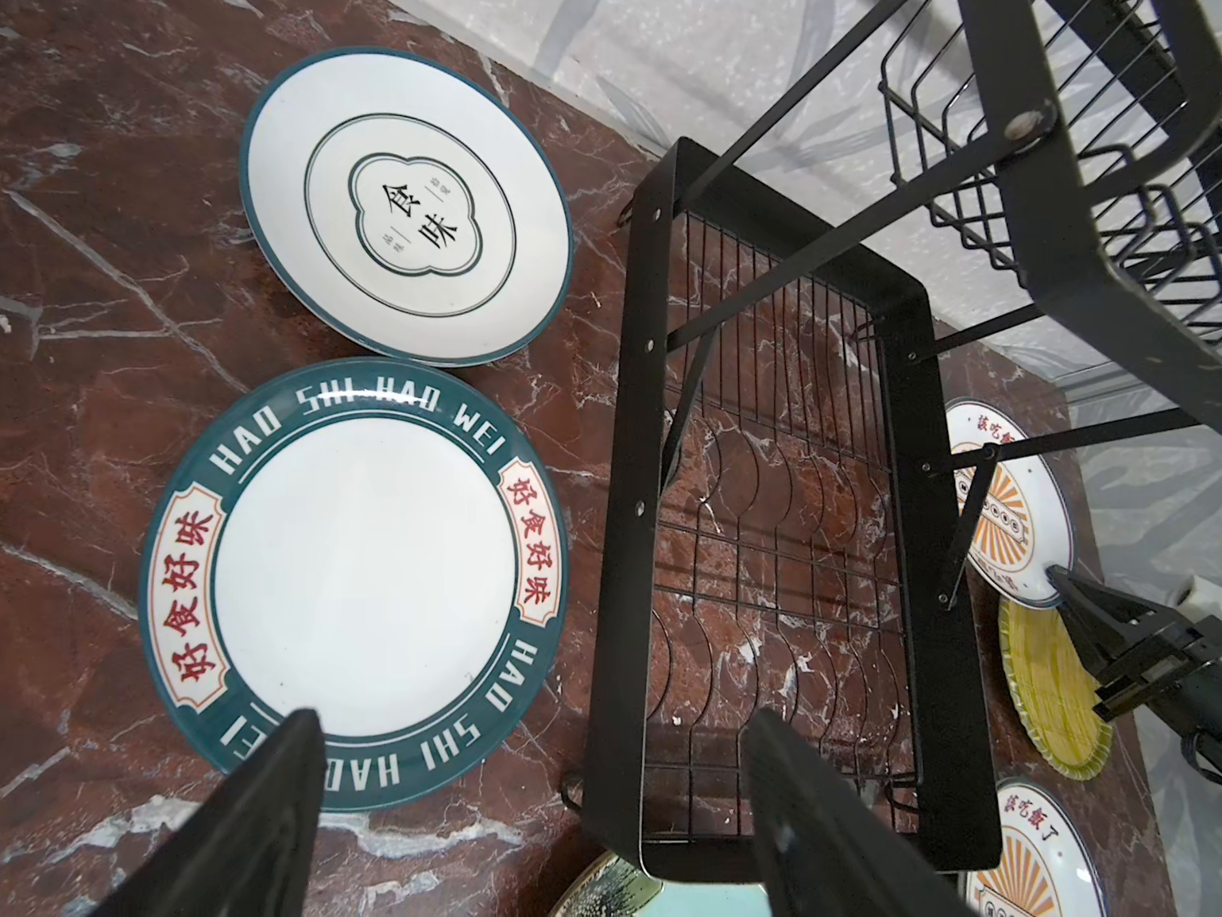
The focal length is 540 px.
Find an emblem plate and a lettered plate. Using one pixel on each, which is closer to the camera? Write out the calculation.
Emblem plate: pixel (418, 210), depth ≈ 33.9 cm
Lettered plate: pixel (361, 558), depth ≈ 27.3 cm
Depths: 27.3 < 33.9
Closer to the camera: lettered plate
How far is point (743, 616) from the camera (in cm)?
38.0
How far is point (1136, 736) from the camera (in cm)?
57.7
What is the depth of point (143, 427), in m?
0.25
